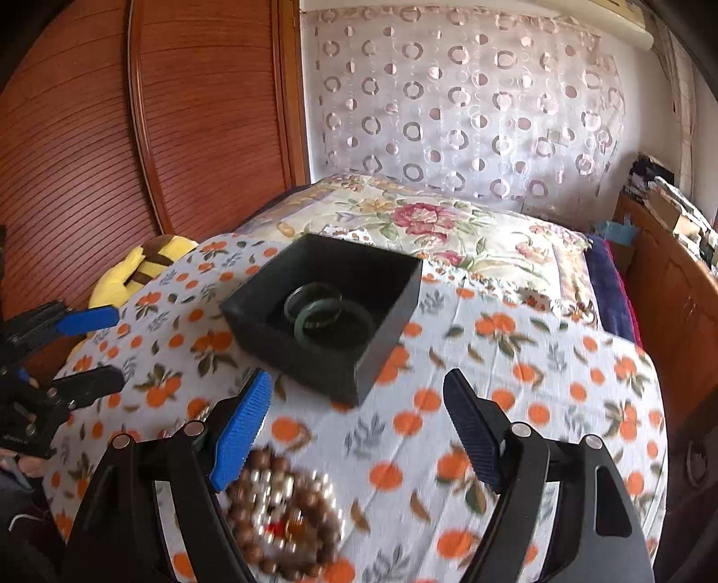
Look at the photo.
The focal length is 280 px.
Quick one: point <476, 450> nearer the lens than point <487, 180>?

Yes

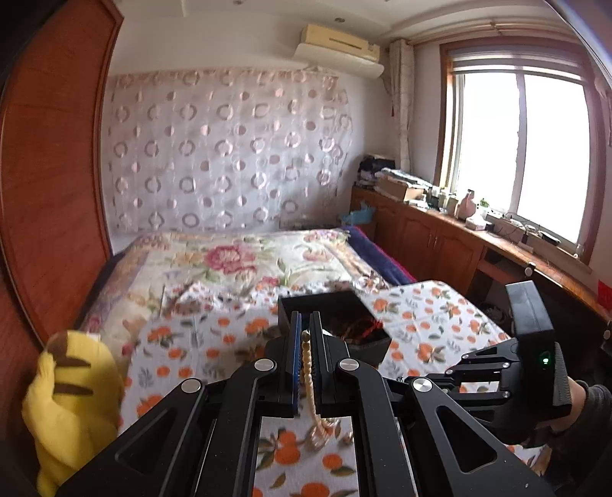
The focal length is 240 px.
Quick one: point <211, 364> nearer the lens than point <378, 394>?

No

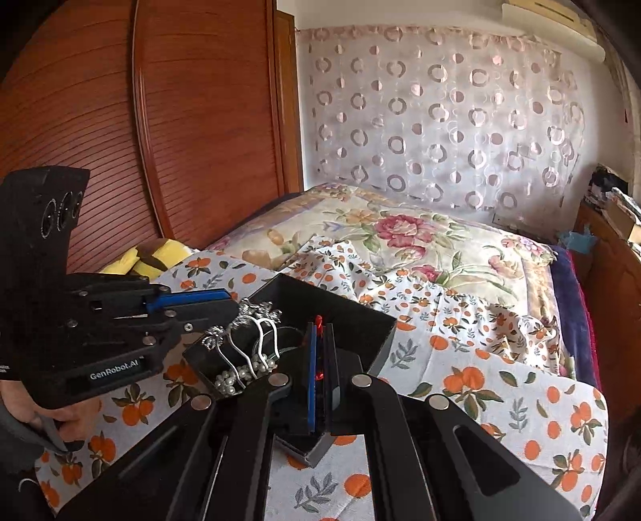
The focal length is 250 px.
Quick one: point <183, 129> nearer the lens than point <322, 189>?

Yes

